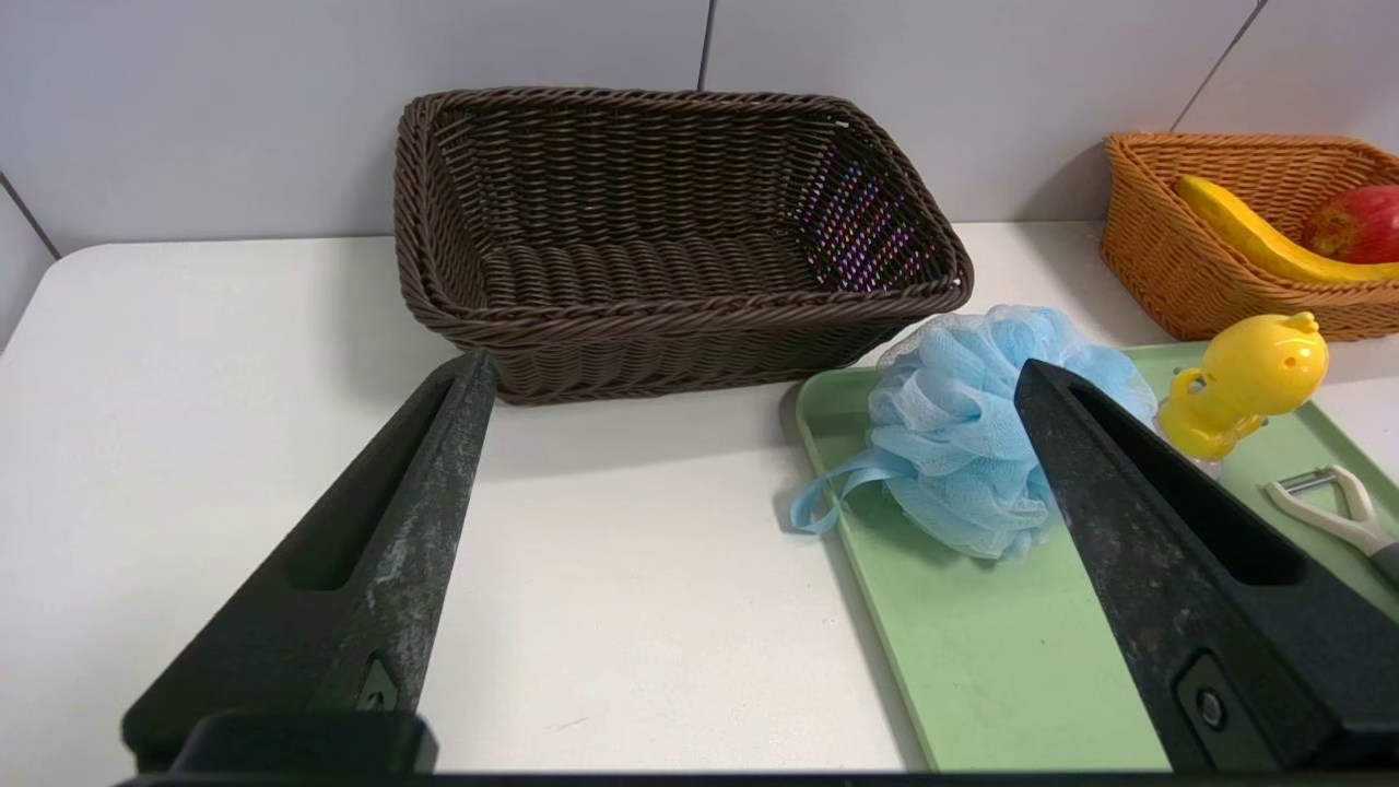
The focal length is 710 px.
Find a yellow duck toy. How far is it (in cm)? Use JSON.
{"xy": [1255, 378], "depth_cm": 36.0}
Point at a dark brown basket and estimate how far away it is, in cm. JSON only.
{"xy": [668, 242], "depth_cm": 49.7}
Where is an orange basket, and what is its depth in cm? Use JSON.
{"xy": [1192, 280], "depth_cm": 49.3}
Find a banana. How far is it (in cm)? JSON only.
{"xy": [1290, 255], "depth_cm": 55.3}
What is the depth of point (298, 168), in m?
0.431
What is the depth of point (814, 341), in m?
0.391
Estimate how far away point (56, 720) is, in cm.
27.4
